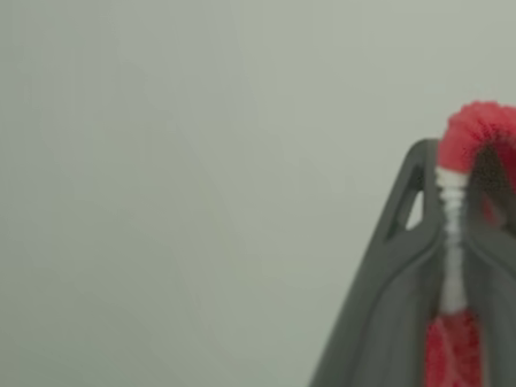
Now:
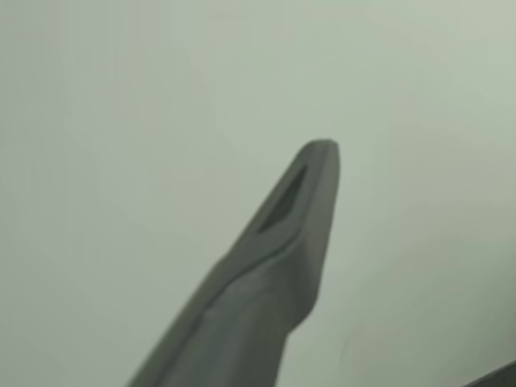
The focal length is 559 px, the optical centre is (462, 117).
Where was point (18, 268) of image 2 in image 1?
[242, 283]
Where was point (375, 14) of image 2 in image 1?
out of view
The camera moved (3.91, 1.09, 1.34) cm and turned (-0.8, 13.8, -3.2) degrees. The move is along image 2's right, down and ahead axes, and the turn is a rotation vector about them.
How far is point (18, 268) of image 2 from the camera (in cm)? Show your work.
Match in image 1: (242, 283)
Lens distortion: too large to triangulate
Estimated depth: about 52.1 cm
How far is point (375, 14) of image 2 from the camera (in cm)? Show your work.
Match in image 1: out of view, so can't triangulate
Estimated depth: about 65.2 cm
